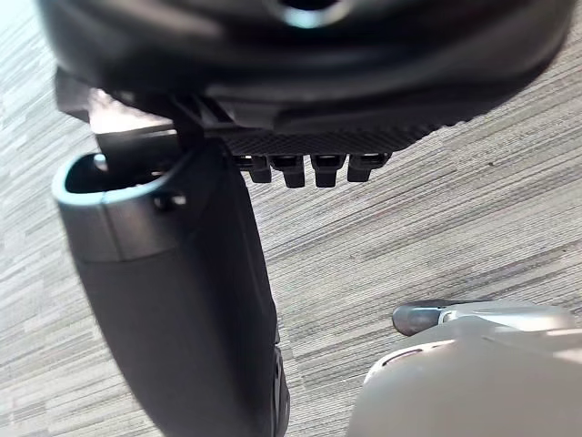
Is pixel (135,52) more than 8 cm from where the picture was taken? No
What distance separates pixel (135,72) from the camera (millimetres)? About 39 mm
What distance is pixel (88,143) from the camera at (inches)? About 38.6 in
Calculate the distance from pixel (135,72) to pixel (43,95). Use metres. About 1.593 m
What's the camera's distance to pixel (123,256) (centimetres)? About 3.9 cm
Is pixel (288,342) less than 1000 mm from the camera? Yes
